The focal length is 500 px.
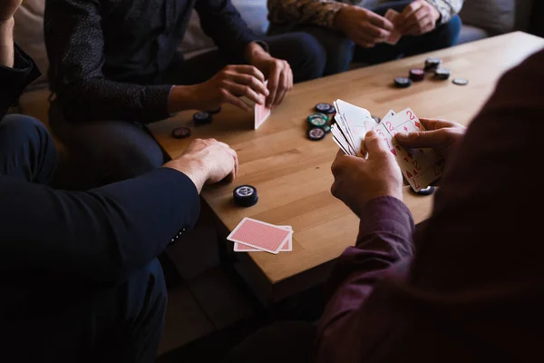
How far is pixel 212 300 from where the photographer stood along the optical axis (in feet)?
5.71

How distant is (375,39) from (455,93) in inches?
18.6

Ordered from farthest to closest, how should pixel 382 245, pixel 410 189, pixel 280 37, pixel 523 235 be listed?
pixel 280 37, pixel 410 189, pixel 382 245, pixel 523 235

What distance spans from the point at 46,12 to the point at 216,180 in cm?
86

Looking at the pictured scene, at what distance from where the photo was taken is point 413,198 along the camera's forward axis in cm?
121

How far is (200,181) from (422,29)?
1413mm

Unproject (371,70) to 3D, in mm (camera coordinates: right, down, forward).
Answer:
(386, -432, 1937)

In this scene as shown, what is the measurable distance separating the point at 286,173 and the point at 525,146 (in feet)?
3.08

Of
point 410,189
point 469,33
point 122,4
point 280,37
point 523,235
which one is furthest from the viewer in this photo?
point 469,33

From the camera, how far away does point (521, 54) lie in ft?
6.61

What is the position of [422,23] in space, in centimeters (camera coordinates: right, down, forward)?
(63, -66, 209)

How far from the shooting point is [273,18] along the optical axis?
2457mm

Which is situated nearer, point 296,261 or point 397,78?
point 296,261

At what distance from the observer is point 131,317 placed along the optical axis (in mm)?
1060

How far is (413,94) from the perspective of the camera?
5.66 ft

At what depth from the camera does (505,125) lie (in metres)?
0.41

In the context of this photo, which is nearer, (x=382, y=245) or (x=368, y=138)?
(x=382, y=245)

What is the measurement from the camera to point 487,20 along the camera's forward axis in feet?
9.85

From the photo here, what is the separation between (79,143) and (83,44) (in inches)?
12.1

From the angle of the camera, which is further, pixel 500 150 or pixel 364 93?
pixel 364 93

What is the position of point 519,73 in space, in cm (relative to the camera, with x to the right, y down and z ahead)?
(21, -9, 42)

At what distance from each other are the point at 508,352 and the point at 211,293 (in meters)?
1.44

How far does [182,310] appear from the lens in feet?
5.59
